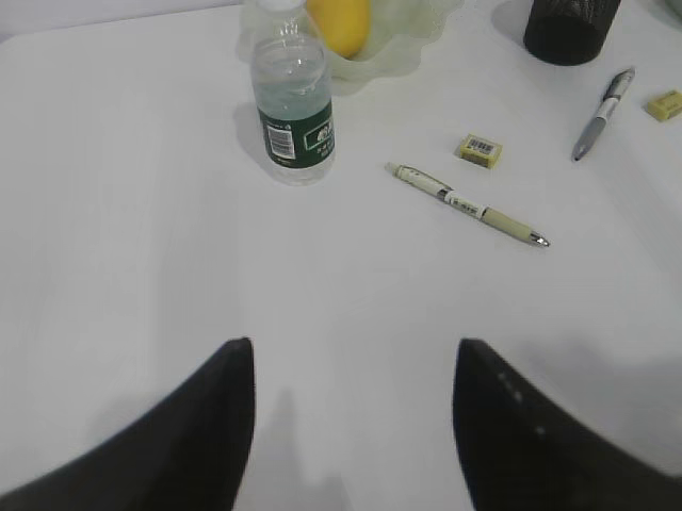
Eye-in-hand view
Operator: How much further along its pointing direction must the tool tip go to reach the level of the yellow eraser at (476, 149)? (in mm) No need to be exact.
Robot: About 354 mm.
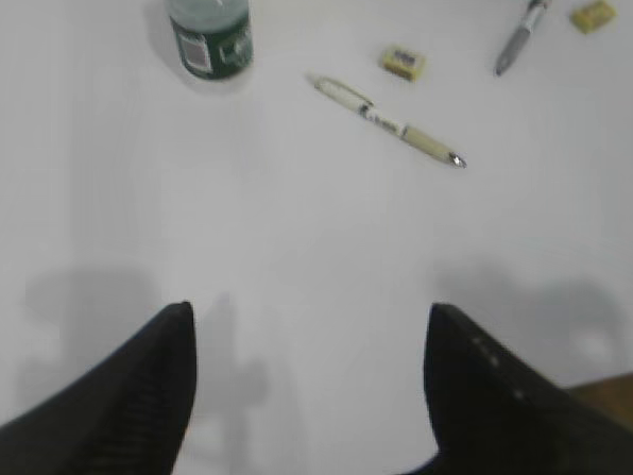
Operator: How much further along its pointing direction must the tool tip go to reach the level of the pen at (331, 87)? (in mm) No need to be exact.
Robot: About 345 mm.
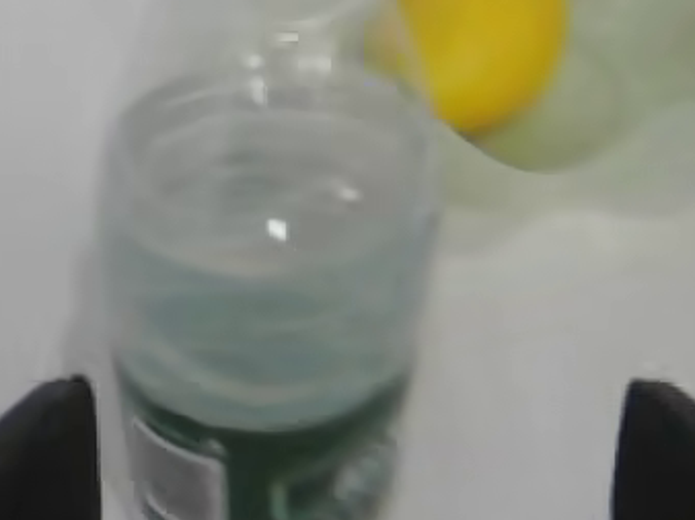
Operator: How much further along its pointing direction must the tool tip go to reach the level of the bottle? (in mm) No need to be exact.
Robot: About 38 mm.
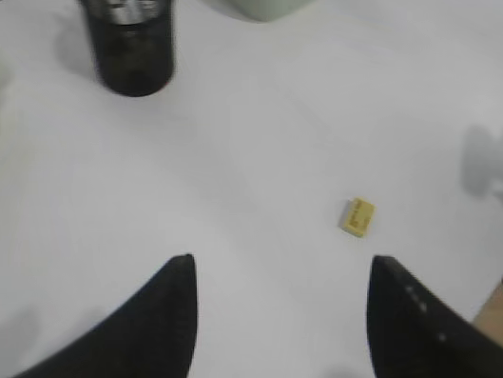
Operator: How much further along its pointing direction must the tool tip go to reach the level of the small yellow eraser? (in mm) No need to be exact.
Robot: About 290 mm.
